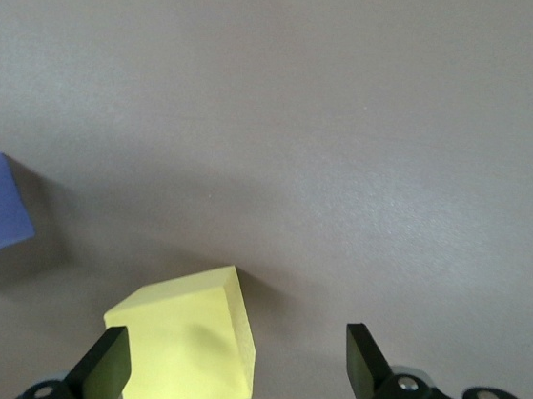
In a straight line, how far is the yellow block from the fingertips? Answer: 3.6 cm.
